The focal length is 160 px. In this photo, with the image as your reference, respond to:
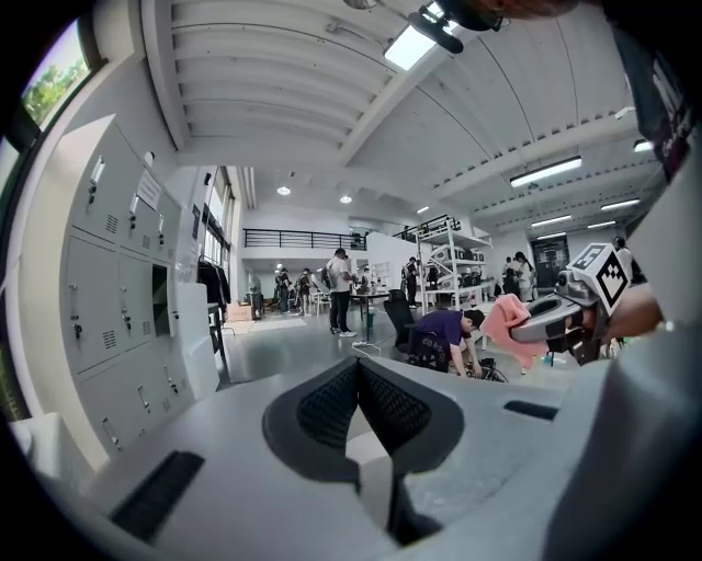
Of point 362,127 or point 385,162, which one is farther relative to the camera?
point 385,162

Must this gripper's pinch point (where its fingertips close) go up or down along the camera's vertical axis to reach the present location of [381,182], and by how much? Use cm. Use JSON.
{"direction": "up", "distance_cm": 144.1}

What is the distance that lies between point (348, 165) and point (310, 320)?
373.0 cm

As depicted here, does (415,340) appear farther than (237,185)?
No

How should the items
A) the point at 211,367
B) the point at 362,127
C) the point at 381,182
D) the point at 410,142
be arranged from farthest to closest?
the point at 381,182 > the point at 410,142 > the point at 362,127 > the point at 211,367

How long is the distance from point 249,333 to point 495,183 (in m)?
5.73

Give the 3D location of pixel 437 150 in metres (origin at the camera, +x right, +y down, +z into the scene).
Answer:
(1.123, -1.708, 1.756)

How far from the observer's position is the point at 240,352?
205.2 cm

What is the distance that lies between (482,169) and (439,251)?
1511mm

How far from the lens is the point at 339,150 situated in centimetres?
175.6

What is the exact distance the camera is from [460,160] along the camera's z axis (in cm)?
188.7

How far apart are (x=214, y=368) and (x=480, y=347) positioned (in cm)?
350.0

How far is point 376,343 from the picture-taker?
7.825ft

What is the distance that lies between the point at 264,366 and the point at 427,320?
1.95 metres

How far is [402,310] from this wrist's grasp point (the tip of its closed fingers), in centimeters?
206.6

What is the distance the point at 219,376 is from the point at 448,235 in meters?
3.40

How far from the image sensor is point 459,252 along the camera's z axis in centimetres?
226.5

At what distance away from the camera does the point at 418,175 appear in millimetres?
2366

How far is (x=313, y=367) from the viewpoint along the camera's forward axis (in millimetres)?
1690

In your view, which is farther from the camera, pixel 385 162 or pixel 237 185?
pixel 237 185

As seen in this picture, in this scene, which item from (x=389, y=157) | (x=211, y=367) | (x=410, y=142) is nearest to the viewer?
(x=211, y=367)

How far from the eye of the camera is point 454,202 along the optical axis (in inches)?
123.73

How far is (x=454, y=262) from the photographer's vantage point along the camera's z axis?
79.32 inches

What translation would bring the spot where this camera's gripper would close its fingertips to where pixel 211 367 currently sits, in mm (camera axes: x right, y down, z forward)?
(-1284, 759, 990)

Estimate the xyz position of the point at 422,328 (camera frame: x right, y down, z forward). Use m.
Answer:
(0.746, 0.547, 1.658)

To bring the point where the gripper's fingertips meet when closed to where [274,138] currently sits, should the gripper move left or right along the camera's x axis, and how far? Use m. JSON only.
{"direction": "left", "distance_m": 0.881}

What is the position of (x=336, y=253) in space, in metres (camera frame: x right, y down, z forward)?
(-0.320, -0.444, 3.042)
